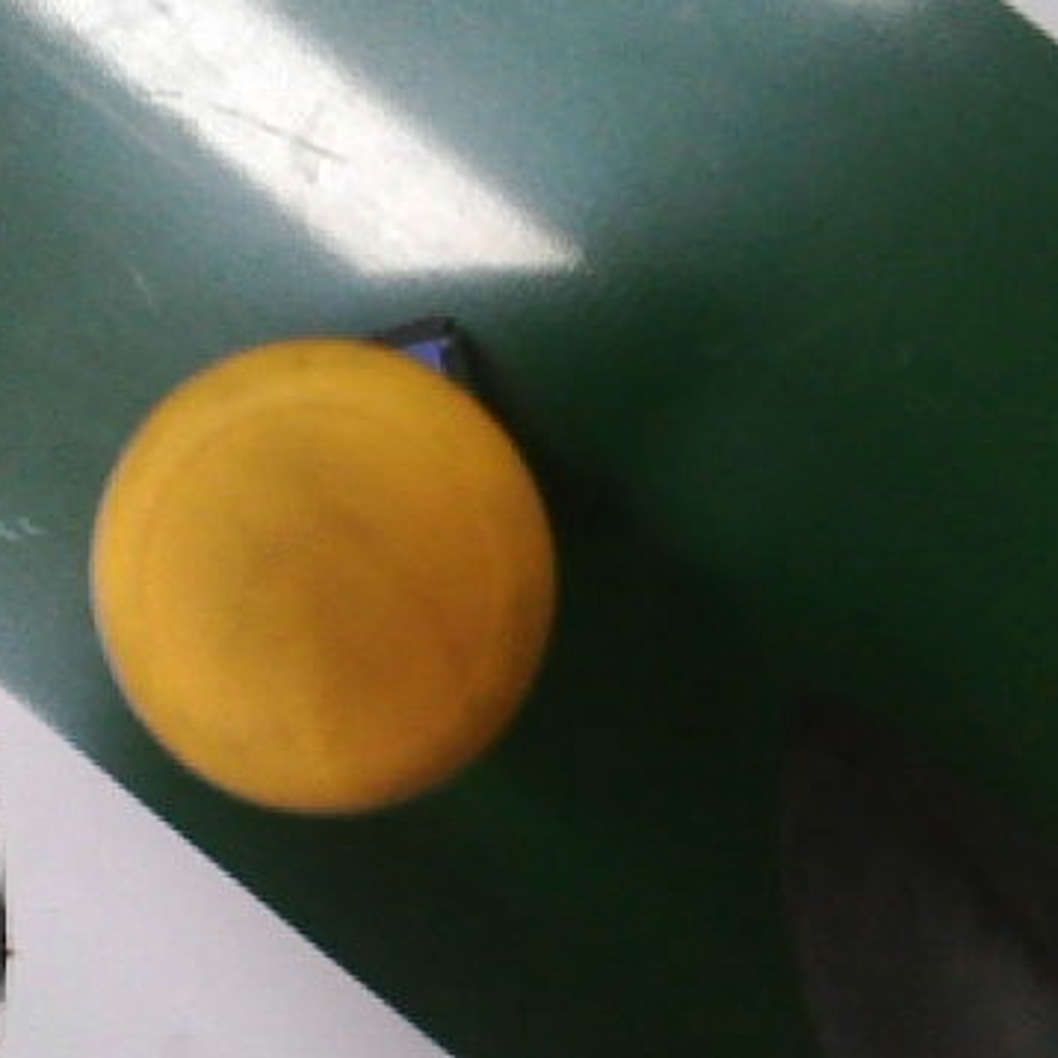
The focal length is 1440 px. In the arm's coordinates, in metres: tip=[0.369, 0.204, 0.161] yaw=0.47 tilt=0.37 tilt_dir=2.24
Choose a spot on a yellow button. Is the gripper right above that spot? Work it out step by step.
Yellow button: at (329, 571)
Going straight down, the gripper lands at: (405, 818)
Gap right in the image ≈ -0.005 m
Gap up in the image ≈ 0.021 m
Image right, in the arm's axes = (cos(yaw), sin(yaw)) = (cos(0.47), sin(0.47)) = (0.892, 0.453)
Image up, in the arm's axes = (-sin(yaw), cos(yaw)) = (-0.453, 0.892)
Move = gap right · image right + gap up · image up = -0.005 · (0.892, 0.453) + 0.021 · (-0.453, 0.892) = (-0.014, 0.016) m
New position = tip + move = (0.369, 0.204) + (-0.014, 0.016) = (0.355, 0.220) m
Distance to move = √((-0.014)² + 0.016²) = 0.021 m
Lined up (within 0.02 m)? 0.021 ≥ 0.02, so no
